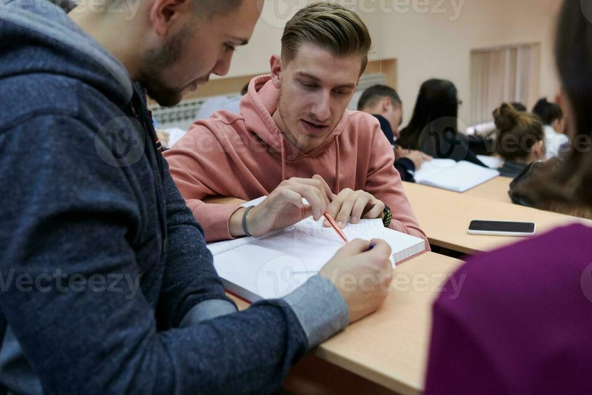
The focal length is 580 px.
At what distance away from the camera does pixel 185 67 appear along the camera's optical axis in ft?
3.04

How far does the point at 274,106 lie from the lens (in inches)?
63.9

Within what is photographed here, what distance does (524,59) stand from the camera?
6351 millimetres

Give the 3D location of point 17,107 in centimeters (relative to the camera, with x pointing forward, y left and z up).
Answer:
(69, 33, 11)

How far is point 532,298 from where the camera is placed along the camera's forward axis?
17.5 inches

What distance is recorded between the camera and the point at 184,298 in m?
0.98

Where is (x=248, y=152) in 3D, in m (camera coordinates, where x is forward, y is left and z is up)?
(1.61, 0.13, 0.13)

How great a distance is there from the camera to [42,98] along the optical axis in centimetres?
70

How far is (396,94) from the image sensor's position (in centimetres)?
346

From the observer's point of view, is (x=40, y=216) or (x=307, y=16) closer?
(x=40, y=216)

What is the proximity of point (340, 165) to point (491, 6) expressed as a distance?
465 cm

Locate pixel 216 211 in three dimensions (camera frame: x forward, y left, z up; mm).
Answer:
(1350, 183, -30)

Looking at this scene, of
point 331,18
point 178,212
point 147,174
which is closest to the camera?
point 147,174

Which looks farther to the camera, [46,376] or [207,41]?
[207,41]

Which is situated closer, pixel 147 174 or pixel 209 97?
pixel 147 174

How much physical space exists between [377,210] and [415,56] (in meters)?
3.78

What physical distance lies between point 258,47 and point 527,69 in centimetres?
401

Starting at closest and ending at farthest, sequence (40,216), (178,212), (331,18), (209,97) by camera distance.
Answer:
(40,216) → (178,212) → (331,18) → (209,97)

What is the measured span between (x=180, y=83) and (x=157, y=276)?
313 mm

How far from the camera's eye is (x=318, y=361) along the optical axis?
44.0 inches

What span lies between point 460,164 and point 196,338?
2249mm

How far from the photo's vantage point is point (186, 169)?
5.00 feet

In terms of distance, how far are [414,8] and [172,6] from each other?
4.28m
